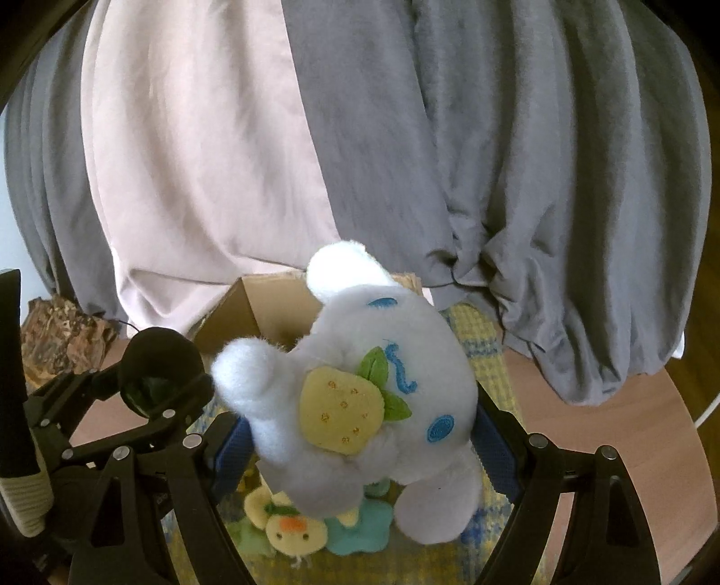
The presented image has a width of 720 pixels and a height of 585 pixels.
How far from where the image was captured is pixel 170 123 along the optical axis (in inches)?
10.71

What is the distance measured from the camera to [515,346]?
0.41 meters

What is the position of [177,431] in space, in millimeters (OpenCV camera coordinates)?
(-86, 56, 99)

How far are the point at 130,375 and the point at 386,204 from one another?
0.34 meters

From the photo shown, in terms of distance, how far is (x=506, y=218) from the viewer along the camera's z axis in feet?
0.96

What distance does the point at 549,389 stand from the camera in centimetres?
34.2

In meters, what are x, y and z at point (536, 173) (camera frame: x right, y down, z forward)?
(0.196, -0.154, 0.243)

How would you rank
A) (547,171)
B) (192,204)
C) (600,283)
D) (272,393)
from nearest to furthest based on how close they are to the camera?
(272,393) < (547,171) < (600,283) < (192,204)

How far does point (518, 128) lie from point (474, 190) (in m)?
0.13

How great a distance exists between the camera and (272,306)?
0.36 meters

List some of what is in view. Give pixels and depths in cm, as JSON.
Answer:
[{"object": "white plush", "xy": [360, 405], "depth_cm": 7.9}]

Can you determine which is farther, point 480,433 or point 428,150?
point 428,150

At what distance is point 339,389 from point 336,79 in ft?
1.18

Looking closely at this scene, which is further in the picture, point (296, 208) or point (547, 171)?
point (296, 208)

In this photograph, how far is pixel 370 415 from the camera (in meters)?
0.08

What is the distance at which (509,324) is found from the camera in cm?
42.9

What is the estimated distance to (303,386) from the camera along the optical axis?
82 millimetres

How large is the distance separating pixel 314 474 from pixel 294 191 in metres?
0.41
